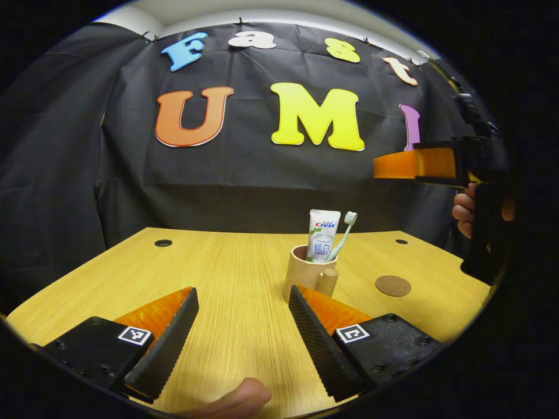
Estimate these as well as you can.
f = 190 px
The camera depth at the spot at [103, 241] is 47 centimetres.
The spot at [174, 238] is more remote from the camera than the spot at [271, 323] by 28 centimetres.
The depth of the spot at [215, 75] is 50 centimetres.
The camera sees the spot at [208, 102] at a depth of 52 centimetres.
Of the spot at [279, 197] and the spot at [354, 333], the camera is closer to the spot at [354, 333].
The distance of the spot at [279, 197] from the spot at [271, 323] is about 47 centimetres.
